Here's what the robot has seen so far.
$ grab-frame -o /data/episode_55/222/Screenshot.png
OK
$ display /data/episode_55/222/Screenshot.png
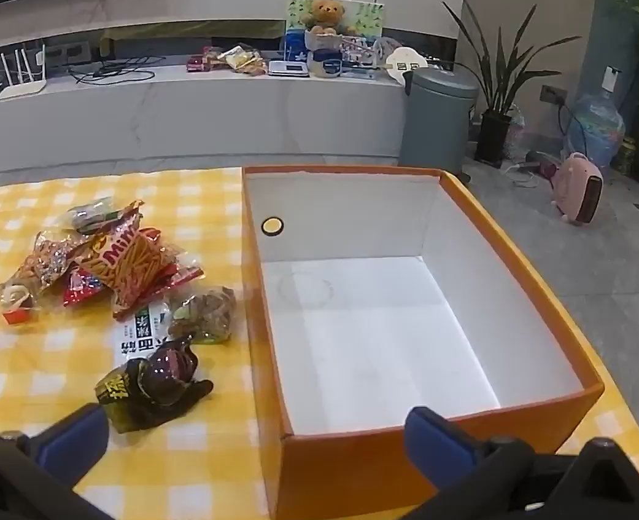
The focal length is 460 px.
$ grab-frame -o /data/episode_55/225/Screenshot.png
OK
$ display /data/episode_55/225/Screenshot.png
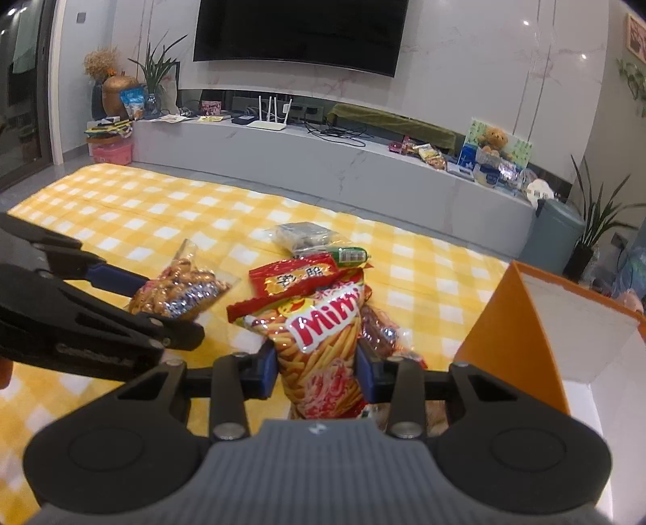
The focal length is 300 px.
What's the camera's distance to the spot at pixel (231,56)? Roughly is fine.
1323 mm

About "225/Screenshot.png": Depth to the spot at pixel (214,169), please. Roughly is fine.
1593 mm

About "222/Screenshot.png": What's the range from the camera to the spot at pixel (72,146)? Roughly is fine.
1502 mm

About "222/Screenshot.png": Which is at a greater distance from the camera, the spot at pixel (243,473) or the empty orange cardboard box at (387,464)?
the spot at pixel (243,473)

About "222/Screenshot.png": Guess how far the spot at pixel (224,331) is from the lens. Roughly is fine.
384 mm

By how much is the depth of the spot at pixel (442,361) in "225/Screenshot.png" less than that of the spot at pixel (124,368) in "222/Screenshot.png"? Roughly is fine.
76 mm

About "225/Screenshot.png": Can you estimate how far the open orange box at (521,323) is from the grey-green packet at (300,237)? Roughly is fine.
238 mm

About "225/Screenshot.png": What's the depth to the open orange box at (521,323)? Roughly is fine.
159 mm

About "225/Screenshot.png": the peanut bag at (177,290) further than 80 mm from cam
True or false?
true

